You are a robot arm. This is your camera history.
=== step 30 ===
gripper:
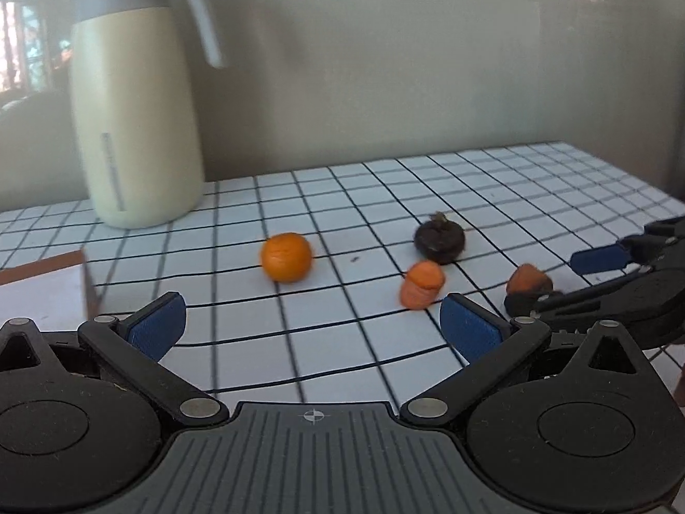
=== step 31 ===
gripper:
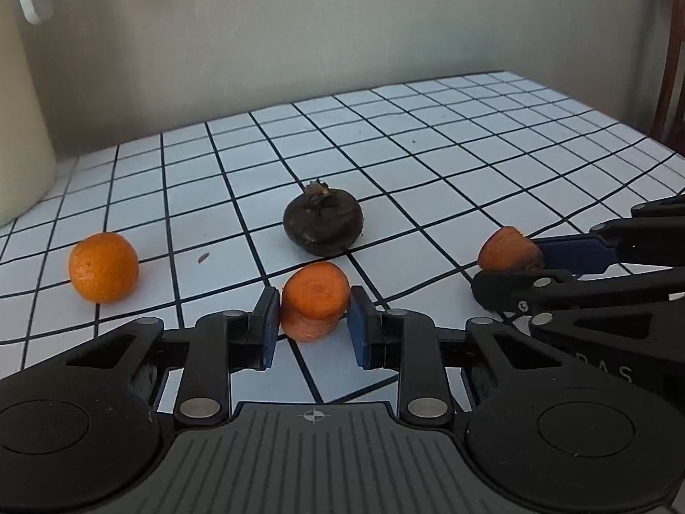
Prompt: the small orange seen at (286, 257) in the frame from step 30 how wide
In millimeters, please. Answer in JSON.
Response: {"result_mm": 40}

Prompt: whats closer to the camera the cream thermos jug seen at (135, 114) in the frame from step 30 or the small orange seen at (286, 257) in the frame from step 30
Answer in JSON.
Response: {"result": "small orange"}

